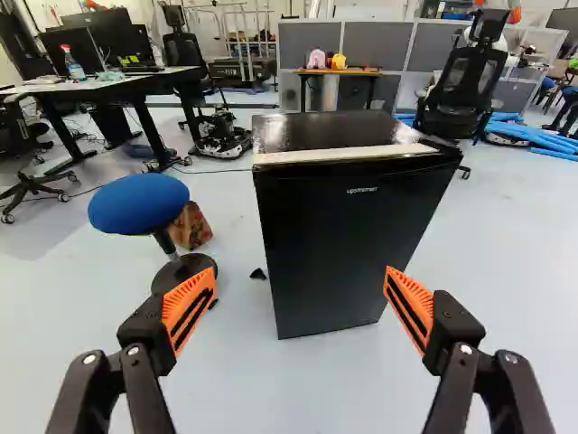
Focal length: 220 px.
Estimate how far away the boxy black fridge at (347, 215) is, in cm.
55.7
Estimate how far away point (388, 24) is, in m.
2.412
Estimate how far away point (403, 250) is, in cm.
65.8
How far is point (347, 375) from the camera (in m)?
0.831
